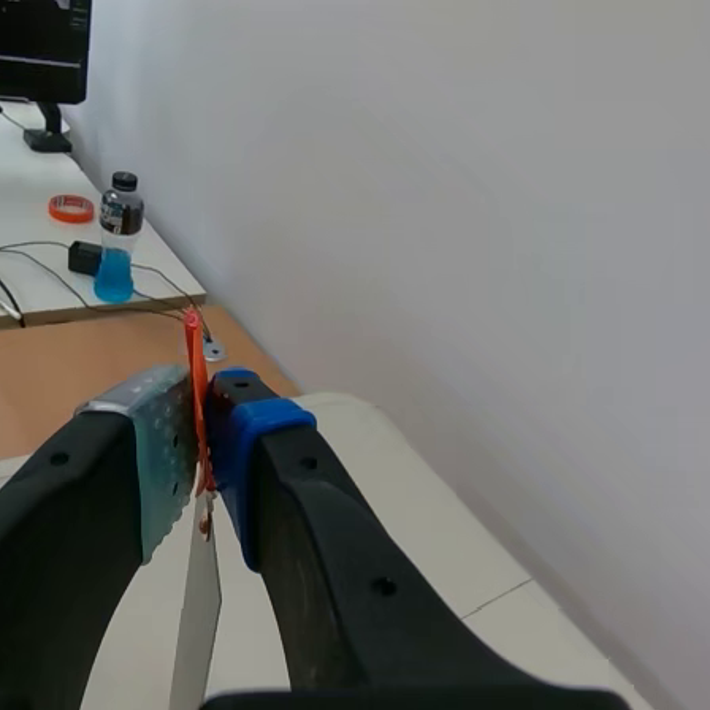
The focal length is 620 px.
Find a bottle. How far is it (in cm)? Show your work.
Location: (121, 217)
Opposite edges: (115, 302), (125, 171)
Size in the image = sqrt((125 - 115)^2 + (302 - 171)^2) = 131 px
Physical size: about 22.3 cm
Depth = focal length * physical size / size in the image = 620 * 22.3 / 131 = 105.5 cm
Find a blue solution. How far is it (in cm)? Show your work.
Location: (114, 281)
Opposite edges: (114, 249), (114, 301)
Size in the image = 301 - 249 = 52 px
Physical size: about 8.9 cm
Depth = focal length * physical size / size in the image = 620 * 8.9 / 52 = 106.1 cm
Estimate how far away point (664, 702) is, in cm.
61.8
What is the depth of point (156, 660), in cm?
41.9
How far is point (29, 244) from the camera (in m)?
1.143
